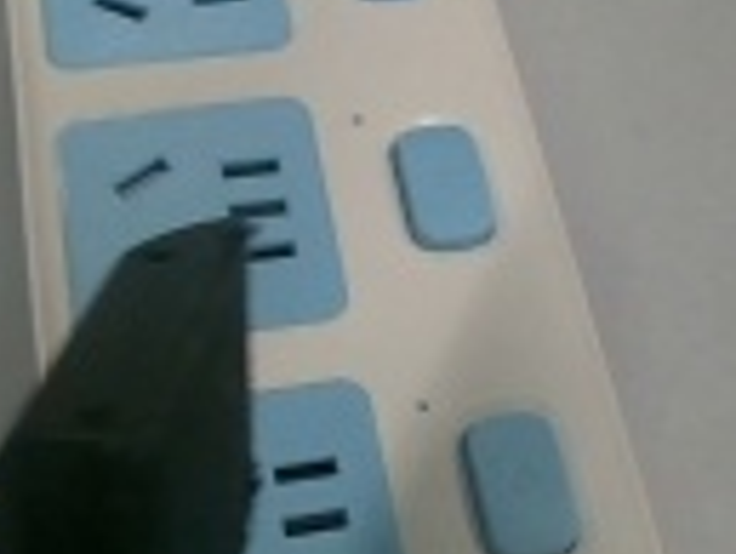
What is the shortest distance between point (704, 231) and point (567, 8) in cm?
4.9

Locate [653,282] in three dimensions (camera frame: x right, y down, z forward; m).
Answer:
(0.046, 0.001, 0.197)

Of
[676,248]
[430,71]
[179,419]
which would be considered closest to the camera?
[179,419]

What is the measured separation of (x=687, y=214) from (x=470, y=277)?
0.191 feet

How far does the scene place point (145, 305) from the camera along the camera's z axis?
3.48 inches

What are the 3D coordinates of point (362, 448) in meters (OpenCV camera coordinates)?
(-0.001, 0.020, 0.150)

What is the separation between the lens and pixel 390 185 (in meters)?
0.167

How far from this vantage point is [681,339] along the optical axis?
0.193 meters

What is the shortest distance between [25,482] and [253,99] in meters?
0.105

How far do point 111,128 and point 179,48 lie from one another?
1.6cm

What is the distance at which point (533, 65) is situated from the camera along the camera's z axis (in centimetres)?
21.4

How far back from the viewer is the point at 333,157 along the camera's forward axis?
0.168 m

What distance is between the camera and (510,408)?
154mm

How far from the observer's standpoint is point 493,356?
0.515 ft

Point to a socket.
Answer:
(202, 214)

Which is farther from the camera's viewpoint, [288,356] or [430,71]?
[430,71]

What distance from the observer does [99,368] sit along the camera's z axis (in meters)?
0.080
